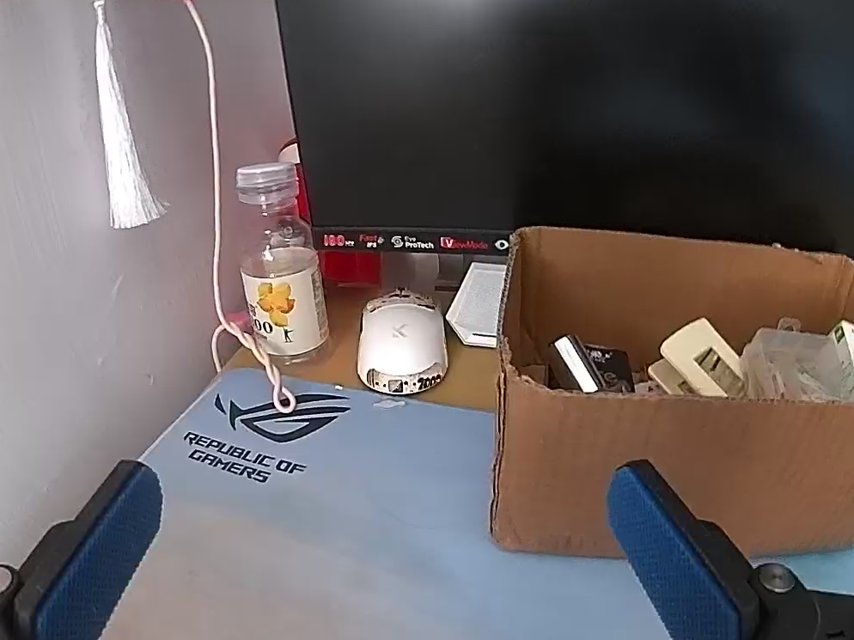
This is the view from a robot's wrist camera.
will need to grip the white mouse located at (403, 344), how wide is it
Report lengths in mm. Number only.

61

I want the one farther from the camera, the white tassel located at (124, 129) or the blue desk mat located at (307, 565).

white tassel

